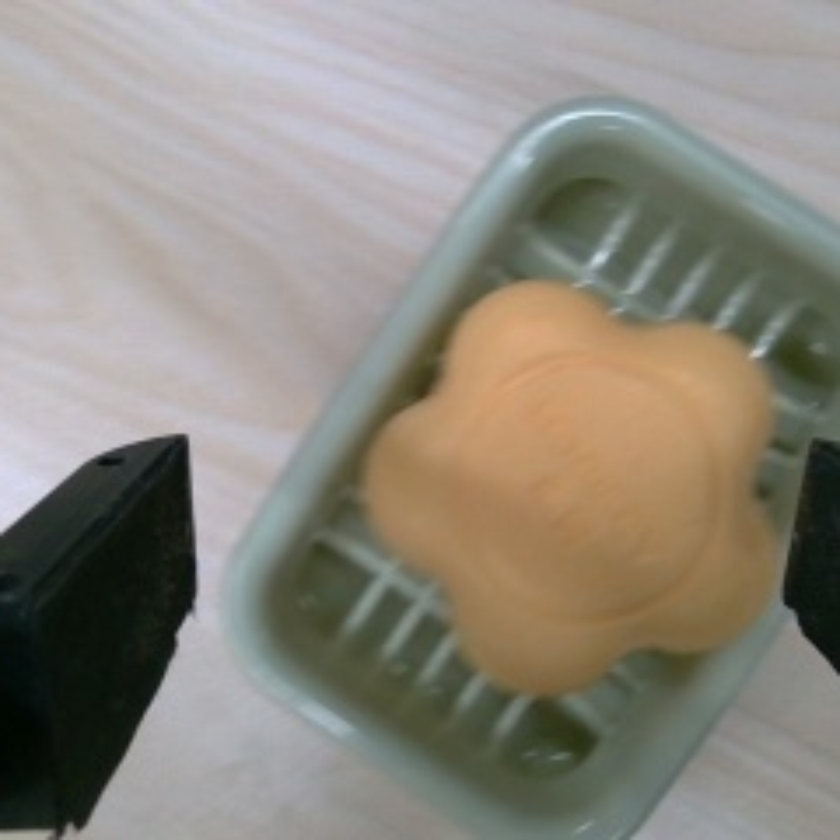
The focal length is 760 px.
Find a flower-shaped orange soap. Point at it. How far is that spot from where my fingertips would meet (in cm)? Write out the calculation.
Where the fingertips would meet: pixel (474, 478), depth: about 11.2 cm
Flower-shaped orange soap: pixel (558, 477), depth: about 11.2 cm
Forward = object depth - fingertip depth = 11.2 - 11.2 = 0.0 cm
Right of the fingertips: about 1.2 cm
Down from the fingertips: about 0.0 cm
Straight-line distance = sqrt(forward^2 + right^2 + down^2) = sqrt(0.0^2 + 1.2^2 + 0.0^2) = 1.2 cm
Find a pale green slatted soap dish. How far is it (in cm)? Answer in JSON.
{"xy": [614, 208], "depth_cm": 14.3}
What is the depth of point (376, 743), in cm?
13.1
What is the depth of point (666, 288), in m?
0.146
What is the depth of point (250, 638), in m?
0.132
